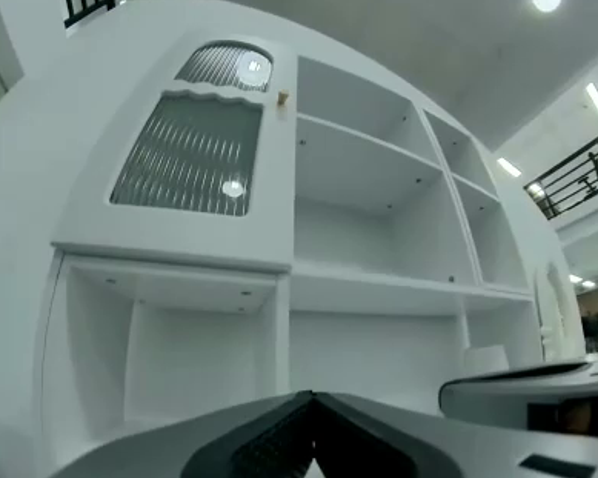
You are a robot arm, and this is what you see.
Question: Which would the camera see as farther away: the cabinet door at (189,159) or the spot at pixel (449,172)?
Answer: the spot at pixel (449,172)

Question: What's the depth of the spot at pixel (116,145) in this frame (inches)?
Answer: approx. 11.5 in

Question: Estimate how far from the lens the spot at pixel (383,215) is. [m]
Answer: approx. 0.709 m

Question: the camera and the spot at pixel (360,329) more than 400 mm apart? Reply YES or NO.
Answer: YES

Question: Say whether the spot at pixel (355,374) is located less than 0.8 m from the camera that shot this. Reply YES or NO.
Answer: YES

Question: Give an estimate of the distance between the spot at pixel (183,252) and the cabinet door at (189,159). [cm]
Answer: approx. 15.2 cm

